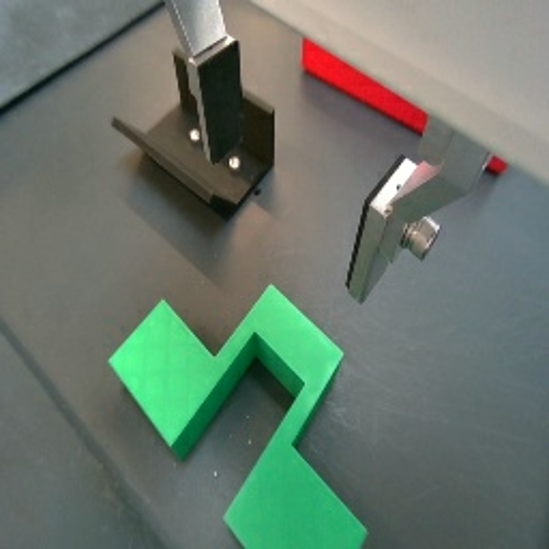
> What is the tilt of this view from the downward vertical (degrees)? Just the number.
34
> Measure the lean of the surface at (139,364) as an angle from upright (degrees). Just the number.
89
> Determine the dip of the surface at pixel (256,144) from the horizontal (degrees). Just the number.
88
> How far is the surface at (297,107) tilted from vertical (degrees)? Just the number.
90
